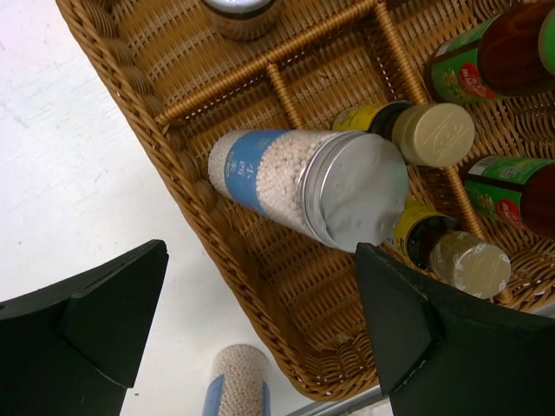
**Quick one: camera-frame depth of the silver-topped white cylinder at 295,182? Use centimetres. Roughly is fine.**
16 cm.

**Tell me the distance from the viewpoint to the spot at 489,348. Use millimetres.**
57 mm.

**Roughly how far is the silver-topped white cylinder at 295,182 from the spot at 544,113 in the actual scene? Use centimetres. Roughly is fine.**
24 cm.

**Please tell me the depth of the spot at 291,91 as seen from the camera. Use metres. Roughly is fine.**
0.29 m.

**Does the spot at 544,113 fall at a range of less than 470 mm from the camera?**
Yes.

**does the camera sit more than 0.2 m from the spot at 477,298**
No.

